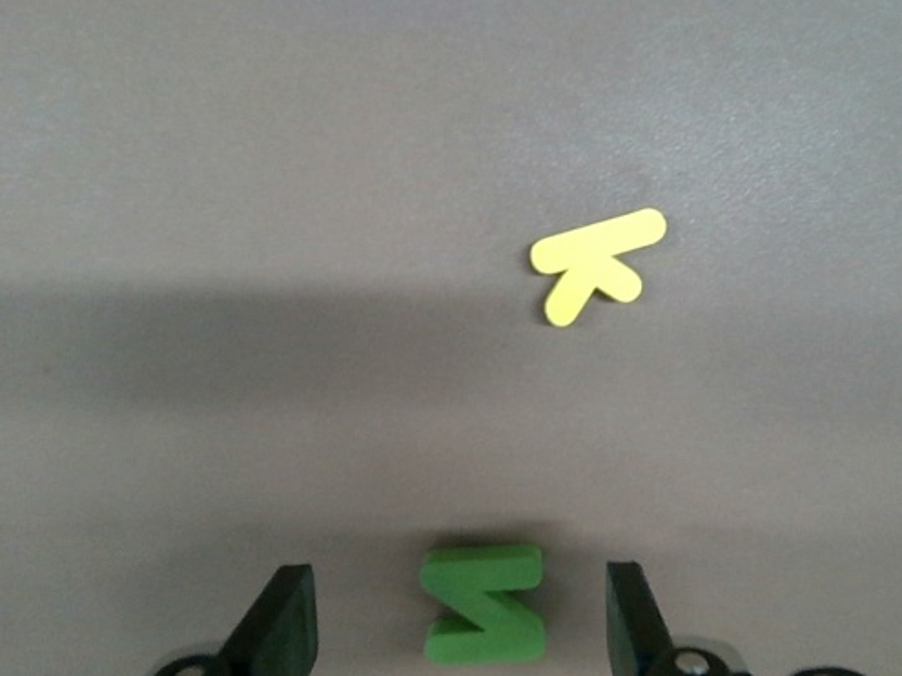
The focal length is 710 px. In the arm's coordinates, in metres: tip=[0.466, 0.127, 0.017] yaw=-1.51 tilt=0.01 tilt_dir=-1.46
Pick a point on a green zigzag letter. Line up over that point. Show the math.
Green zigzag letter: at (487, 600)
Where the gripper would land: (463, 560)
Gap right in the picture ~ 0.005 m
Gap up in the picture ~ -0.011 m
Picture right, in the arm's axes = (cos(yaw), sin(yaw)) = (cos(-1.51), sin(-1.51)) = (0.061, -0.998)
Picture up, in the arm's axes = (-sin(yaw), cos(yaw)) = (0.998, 0.061)
Move = gap right * picture right + gap up * picture up = 0.005 * (0.061, -0.998) + (-0.011) * (0.998, 0.061) = (-0.011, -0.006) m
Target = tip + move = (0.466, 0.127) + (-0.011, -0.006) = (0.455, 0.121) m
Length of the move = sqrt((-0.011)**2 + (-0.006)**2) = 0.013 m
Lined up to begin with (within 0.02 m)? 0.013 < 0.02, so yes
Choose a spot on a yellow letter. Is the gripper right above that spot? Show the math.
Yellow letter: at (600, 265)
Where the gripper would land: (463, 560)
Gap right in the picture ~ 0.035 m
Gap up in the picture ~ 0.075 m
Picture right, in the arm's axes = (cos(yaw), sin(yaw)) = (cos(-1.51), sin(-1.51)) = (0.061, -0.998)
Picture up, in the arm's axes = (-sin(yaw), cos(yaw)) = (0.998, 0.061)
Move = gap right * picture right + gap up * picture up = 0.035 * (0.061, -0.998) + 0.075 * (0.998, 0.061) = (0.077, -0.030) m
Target = tip + move = (0.466, 0.127) + (0.077, -0.030) = (0.543, 0.097) m
Length of the move = sqrt(0.077**2 + (-0.030)**2) = 0.083 m
Lined up (within 0.02 m)? 0.083 >= 0.02, so no
